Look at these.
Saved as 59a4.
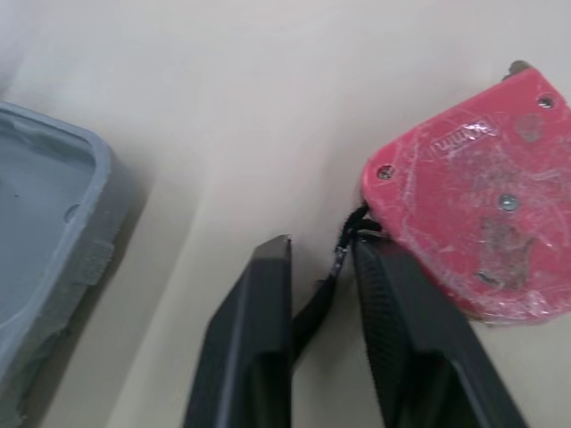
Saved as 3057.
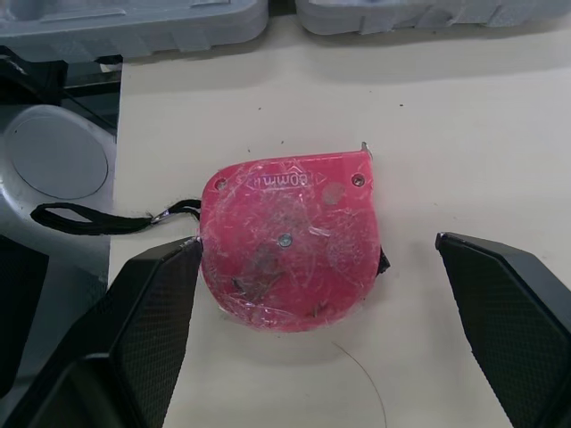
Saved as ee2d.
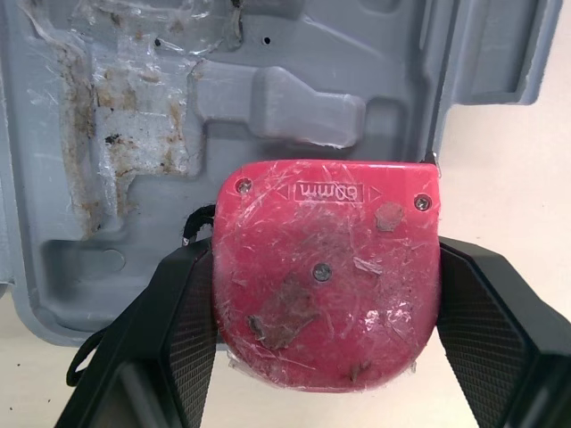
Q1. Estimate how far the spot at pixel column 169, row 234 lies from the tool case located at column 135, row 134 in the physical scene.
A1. about 3.2 centimeters

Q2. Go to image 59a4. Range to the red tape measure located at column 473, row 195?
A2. about 8.8 centimeters

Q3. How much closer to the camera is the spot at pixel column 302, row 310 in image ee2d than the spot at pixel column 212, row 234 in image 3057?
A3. 2.6 centimeters

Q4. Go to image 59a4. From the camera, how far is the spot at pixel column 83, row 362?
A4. about 9.9 centimeters

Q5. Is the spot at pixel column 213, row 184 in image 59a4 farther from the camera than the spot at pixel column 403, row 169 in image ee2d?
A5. yes

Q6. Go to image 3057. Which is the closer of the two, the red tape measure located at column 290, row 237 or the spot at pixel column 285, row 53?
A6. the red tape measure located at column 290, row 237

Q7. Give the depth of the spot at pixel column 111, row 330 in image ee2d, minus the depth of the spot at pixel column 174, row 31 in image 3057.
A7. -7.2 centimeters

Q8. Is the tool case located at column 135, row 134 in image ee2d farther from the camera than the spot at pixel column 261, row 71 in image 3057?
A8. no

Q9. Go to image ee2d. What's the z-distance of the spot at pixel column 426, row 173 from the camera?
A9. about 8.5 centimeters

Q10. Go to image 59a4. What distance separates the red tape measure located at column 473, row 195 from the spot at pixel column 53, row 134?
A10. about 12.1 centimeters

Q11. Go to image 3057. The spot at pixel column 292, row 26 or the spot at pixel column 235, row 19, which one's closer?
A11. the spot at pixel column 235, row 19

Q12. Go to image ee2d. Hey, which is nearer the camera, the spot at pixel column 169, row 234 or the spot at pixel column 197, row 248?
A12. the spot at pixel column 197, row 248

